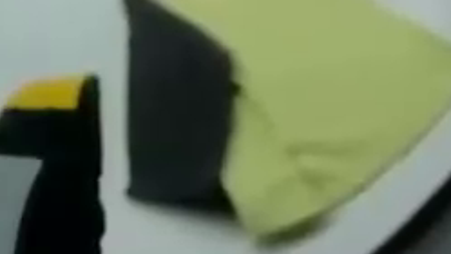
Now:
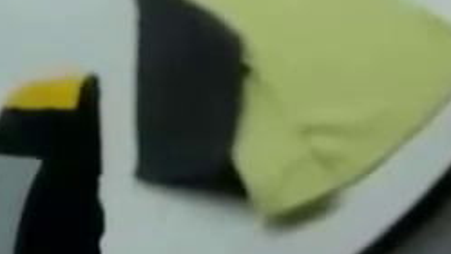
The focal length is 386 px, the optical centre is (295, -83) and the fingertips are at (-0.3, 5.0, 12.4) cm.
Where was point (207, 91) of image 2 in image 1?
[196, 111]
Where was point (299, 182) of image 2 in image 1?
[289, 202]
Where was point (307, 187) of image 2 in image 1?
[296, 207]
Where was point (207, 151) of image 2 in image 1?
[196, 171]
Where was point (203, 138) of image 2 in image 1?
[192, 158]
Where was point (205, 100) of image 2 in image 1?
[195, 119]
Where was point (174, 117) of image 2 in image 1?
[164, 135]
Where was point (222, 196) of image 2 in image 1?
[212, 216]
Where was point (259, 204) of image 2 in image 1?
[249, 224]
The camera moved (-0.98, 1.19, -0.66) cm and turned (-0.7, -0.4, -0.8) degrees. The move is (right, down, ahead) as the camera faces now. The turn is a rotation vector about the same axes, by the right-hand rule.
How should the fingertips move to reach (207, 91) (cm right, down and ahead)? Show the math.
In image 1: (196, 111)
Lens distortion: too large to triangulate
Depth by eye ~ 34.5 cm
Right of the camera ~ -8.6 cm
Down from the camera ~ 17.0 cm
Offset = (right, down, depth) - fingertips = (-8.6, 17.0, 34.5) - (-0.3, 5.0, 12.4) = (-8.3, 12.0, 22.1) cm
Is that point where the fingertips would close? no
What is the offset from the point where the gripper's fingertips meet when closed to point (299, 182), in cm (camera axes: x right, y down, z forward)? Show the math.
In image 1: (289, 202)
Lens distortion: too large to triangulate
Depth by eye ~ 25.4 cm
Right of the camera ~ 0.4 cm
Down from the camera ~ 20.9 cm
Offset = (right, down, depth) - fingertips = (0.4, 20.9, 25.4) - (-0.3, 5.0, 12.4) = (0.7, 15.9, 13.0) cm
Is that point where the fingertips would close? no
